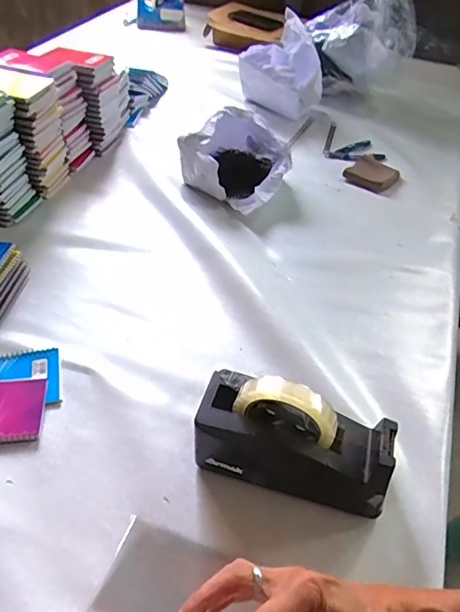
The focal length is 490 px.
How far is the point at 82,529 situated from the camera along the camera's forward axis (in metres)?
0.494

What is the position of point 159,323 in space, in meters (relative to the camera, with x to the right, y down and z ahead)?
(-0.102, 0.025, 0.706)

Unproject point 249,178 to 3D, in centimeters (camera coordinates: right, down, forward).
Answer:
(4.2, -27.5, 104.2)

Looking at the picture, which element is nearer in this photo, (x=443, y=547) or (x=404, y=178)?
(x=443, y=547)

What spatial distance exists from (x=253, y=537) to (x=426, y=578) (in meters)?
0.172

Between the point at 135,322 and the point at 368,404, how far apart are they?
34.1 cm

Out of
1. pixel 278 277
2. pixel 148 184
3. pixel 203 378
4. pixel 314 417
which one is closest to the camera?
pixel 314 417

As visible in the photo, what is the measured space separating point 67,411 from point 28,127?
20.10 inches

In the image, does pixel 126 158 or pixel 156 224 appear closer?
pixel 156 224

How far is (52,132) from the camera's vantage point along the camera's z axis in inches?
35.00

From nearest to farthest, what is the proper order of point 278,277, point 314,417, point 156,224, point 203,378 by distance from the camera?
point 314,417, point 203,378, point 278,277, point 156,224

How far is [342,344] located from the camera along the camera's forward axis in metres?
0.684

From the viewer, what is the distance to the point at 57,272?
30.65 inches

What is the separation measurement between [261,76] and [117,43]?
0.972m

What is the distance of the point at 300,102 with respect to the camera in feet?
3.845

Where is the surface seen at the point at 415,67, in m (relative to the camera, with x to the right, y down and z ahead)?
(0.540, -0.694, 1.411)

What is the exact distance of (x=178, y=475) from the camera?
538mm

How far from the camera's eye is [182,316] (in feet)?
2.337

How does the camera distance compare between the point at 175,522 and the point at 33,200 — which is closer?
the point at 175,522

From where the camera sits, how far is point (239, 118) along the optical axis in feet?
3.155

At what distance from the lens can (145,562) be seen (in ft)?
1.543

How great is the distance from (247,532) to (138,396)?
21.4 centimetres

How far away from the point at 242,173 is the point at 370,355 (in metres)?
0.531
